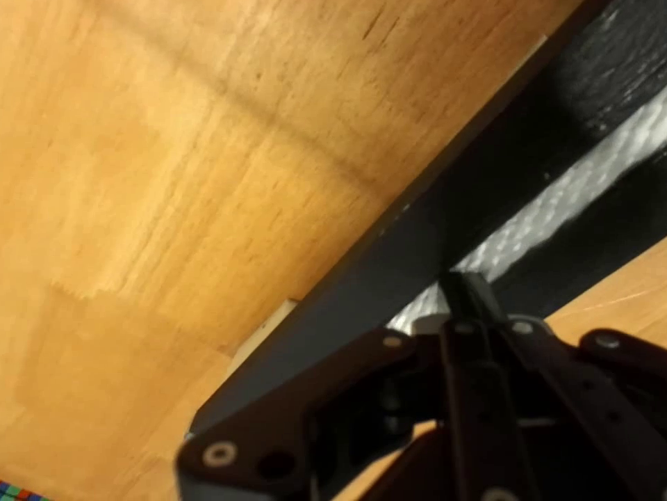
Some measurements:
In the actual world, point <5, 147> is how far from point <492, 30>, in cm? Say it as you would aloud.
Twenty-one centimetres
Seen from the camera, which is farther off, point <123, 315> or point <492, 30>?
Point <123, 315>
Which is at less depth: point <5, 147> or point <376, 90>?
Point <376, 90>
